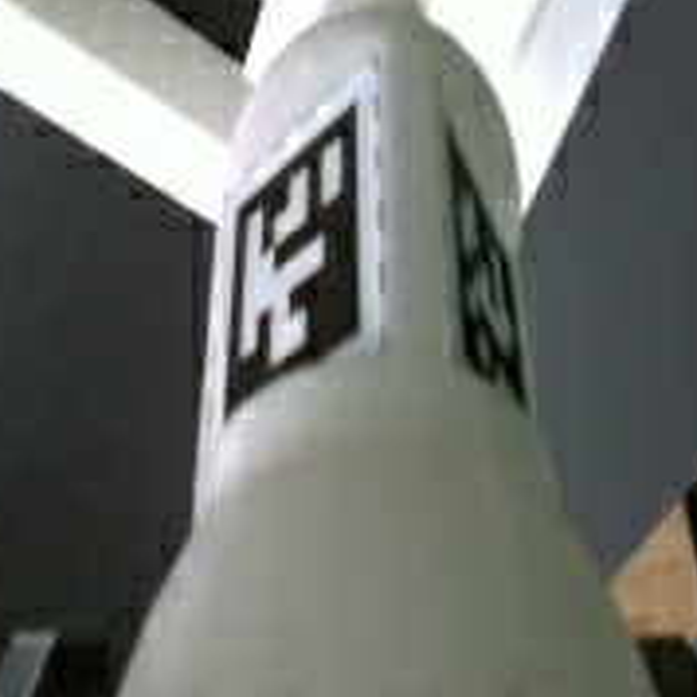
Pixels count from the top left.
The picture puts the spot at (170, 236) at a depth of 26.4 cm.
From the lens, the spot at (80, 573) is about 37.2 cm away.
The straight-line distance between the spot at (612, 471) and the spot at (103, 45) is 25.9 cm.
Given the spot at (620, 507) and the spot at (92, 299), the farther one from the lens is the spot at (620, 507).
Measured from the camera, the farther of the spot at (612, 471) and the spot at (9, 276) is the spot at (612, 471).
The distance separating the spot at (80, 573) and the spot at (92, 299) is roughly 13.6 cm.
